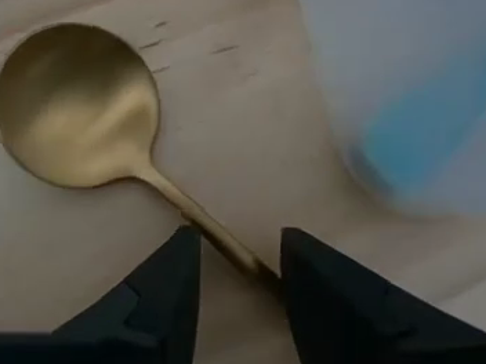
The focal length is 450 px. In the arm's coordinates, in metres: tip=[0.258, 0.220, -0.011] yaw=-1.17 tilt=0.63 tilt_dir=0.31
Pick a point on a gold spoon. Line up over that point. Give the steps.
Gold spoon: pixel (77, 102)
Where the gripper would land: (247, 253)
Error right in the picture ≈ -0.040 m
Error up in the picture ≈ 0.033 m
Picture right, in the arm's axes = (cos(yaw), sin(yaw)) = (cos(-1.17), sin(-1.17)) = (0.390, -0.921)
Picture up, in the arm's axes = (-sin(yaw), cos(yaw)) = (0.921, 0.390)
Move = error right · picture right + error up · picture up = -0.040 · (0.390, -0.921) + 0.033 · (0.921, 0.390) = (0.015, 0.050) m
New position = tip + move = (0.258, 0.220) + (0.015, 0.050) = (0.273, 0.270) m
Distance to move = √(0.015² + 0.050²) = 0.052 m
Lined up before moving (within 0.02 m)? 0.052 ≥ 0.02, so no
